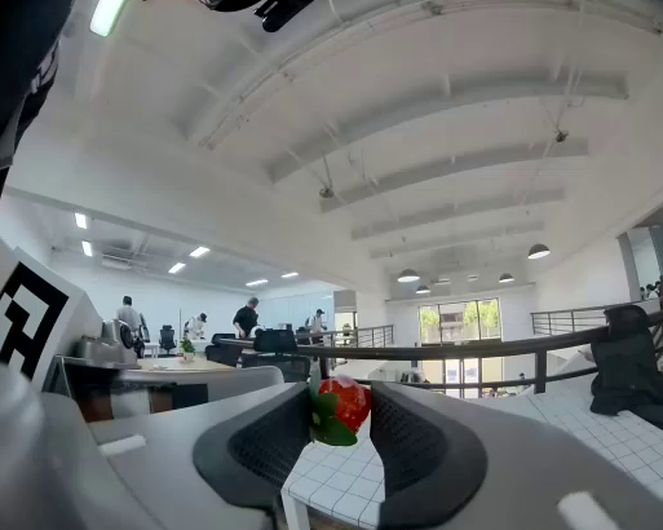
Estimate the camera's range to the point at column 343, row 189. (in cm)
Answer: Approximately 380.2 cm
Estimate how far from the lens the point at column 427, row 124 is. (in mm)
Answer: Approximately 2333 mm
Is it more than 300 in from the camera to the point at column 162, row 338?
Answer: No
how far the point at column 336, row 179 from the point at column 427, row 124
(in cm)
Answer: Approximately 176.6 cm
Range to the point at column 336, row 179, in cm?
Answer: Approximately 349.8 cm
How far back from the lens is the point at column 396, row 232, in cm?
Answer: Approximately 513.6 cm
